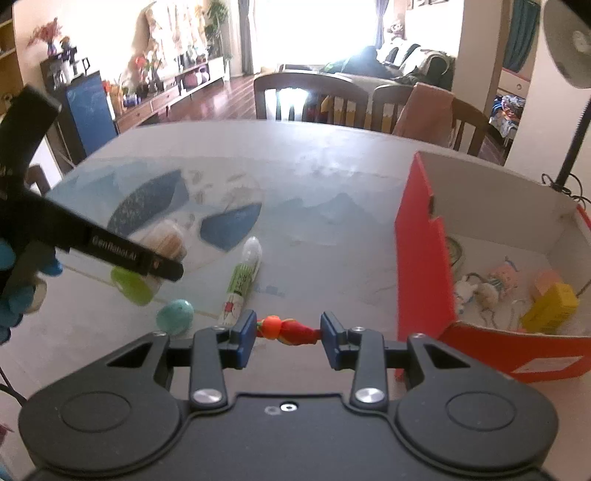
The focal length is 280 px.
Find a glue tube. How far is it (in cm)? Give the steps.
Location: (242, 281)
Opposite edges: (231, 278), (251, 286)
Apparent span = √((251 − 231)² + (286 − 278)²) = 22 px
Physical span ≈ 2.2 cm
Depth = focal length × physical span ÷ apparent span = 280 × 2.2 ÷ 22 = 28.0 cm
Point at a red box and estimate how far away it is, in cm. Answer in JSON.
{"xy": [424, 259], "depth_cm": 19.9}
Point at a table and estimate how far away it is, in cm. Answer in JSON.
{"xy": [295, 155], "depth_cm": 45.6}
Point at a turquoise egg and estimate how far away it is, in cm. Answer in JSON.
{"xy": [174, 316], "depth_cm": 23.0}
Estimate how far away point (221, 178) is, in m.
0.415
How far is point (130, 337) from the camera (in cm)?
23.6
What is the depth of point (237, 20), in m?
3.289
